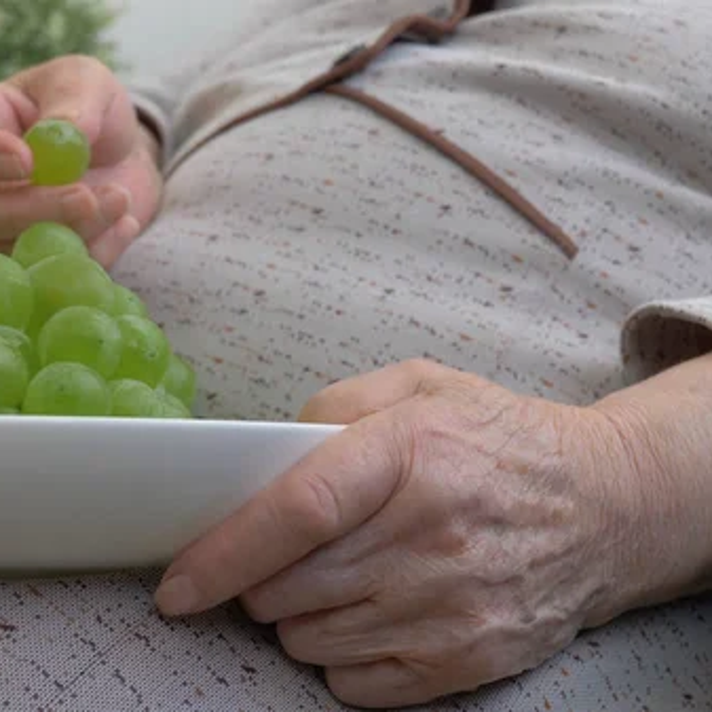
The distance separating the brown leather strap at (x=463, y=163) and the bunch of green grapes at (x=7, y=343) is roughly 9.4 inches.
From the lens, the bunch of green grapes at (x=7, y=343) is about 18.6 inches away.
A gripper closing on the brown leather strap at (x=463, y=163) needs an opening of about 0.2 inches.
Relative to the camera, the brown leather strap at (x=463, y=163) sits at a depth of 25.7 inches.
